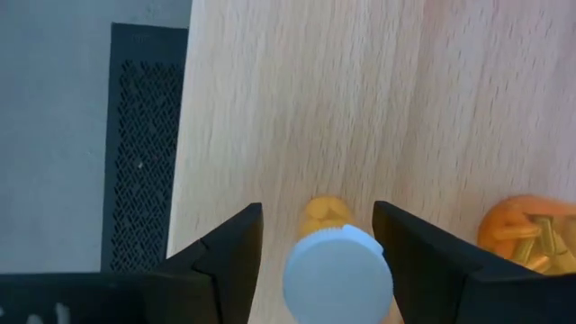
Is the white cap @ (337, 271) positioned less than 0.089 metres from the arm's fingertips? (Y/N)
Y.

